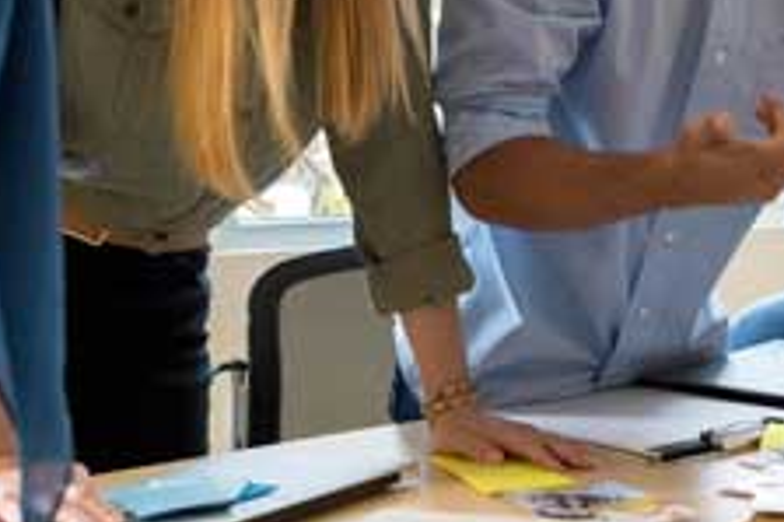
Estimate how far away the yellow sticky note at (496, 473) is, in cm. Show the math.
Opposite edges: (432, 464), (578, 478)
True size ≈ 12.4 cm
Apparent size = sqrt((578 - 432)^2 + (478 - 464)^2) = 147 px
Focal length ≈ 1800 px
Depth = focal length * true size / apparent size = 1800 * 12.4 / 147 = 151.8 cm
